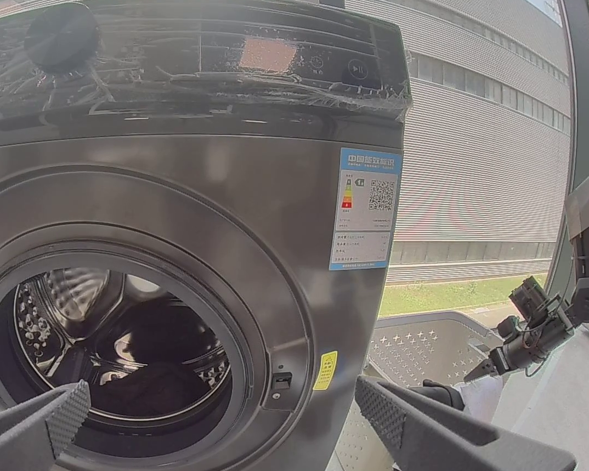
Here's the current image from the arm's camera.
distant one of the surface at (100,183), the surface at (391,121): the surface at (391,121)
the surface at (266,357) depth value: 0.275 m
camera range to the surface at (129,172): 0.184 m
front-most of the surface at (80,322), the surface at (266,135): the surface at (266,135)
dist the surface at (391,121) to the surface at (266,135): 0.111 m
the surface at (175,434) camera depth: 0.309 m
